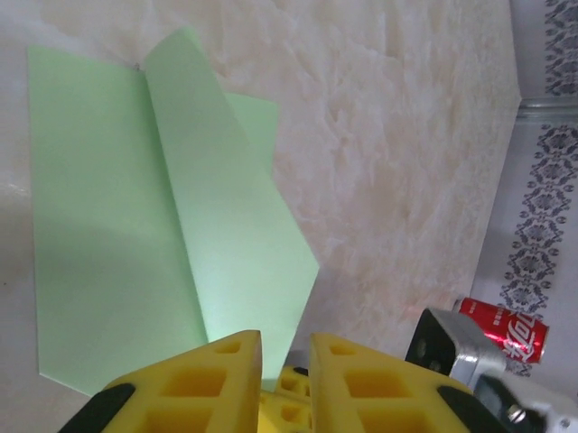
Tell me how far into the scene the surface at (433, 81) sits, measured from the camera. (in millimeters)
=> Estimated at 316 mm.
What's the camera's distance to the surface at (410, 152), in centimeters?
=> Depth: 30.5 cm.
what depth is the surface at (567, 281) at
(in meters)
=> 0.589 m, roughly.
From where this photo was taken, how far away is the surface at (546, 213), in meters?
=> The surface at (546, 213) sits about 0.634 m away.
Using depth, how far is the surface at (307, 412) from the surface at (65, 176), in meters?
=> Approximately 0.141 m.
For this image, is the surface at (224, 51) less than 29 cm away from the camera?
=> yes
